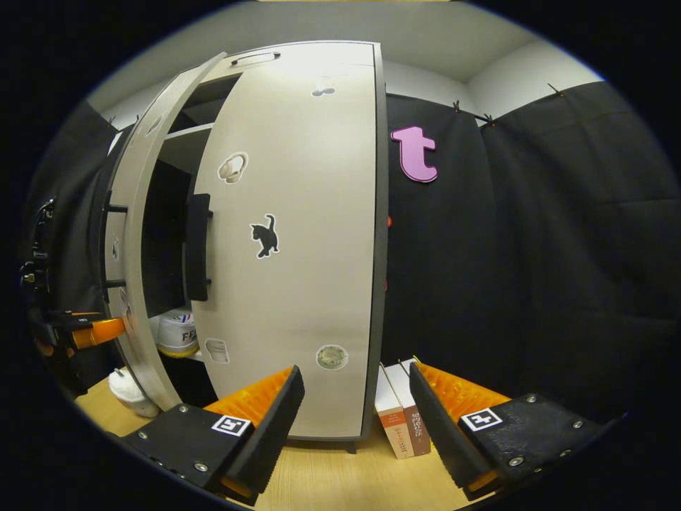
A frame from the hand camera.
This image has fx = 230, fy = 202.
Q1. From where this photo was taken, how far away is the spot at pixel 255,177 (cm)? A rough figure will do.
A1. It's roughly 27 cm from the lens.

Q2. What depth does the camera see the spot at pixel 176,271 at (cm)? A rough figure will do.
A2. Somewhere near 56 cm.

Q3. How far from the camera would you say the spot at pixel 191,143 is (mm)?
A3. About 347 mm.

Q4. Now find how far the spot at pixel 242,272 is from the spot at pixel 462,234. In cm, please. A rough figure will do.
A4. approx 85 cm

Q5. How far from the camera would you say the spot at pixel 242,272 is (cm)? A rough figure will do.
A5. About 27 cm from the camera.

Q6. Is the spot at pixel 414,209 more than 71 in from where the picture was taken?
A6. no

